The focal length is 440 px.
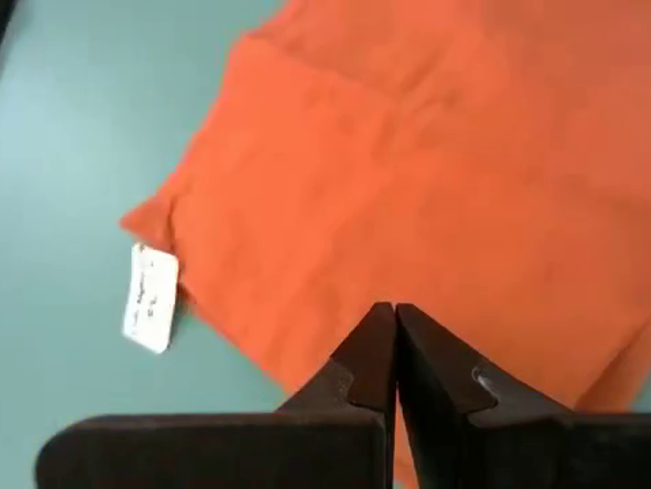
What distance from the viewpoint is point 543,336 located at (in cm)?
16.0

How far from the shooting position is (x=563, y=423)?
0.114 ft

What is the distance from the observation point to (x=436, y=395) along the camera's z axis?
6.9 cm

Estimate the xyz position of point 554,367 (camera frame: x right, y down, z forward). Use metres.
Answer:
(0.084, 0.045, 0.155)

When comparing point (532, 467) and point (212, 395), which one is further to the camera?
point (212, 395)

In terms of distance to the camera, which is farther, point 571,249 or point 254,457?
point 571,249

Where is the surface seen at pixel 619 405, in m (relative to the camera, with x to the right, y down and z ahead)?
(0.100, 0.055, 0.142)

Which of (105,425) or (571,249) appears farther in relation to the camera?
(571,249)

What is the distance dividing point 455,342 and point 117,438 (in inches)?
2.37

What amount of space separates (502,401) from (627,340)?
0.12m

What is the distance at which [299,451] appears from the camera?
3.6 cm

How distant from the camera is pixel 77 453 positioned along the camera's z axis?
3.7cm

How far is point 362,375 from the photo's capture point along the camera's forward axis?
0.225ft

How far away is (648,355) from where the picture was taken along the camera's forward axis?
144mm

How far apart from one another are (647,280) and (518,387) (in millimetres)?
124

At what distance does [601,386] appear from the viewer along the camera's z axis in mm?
148
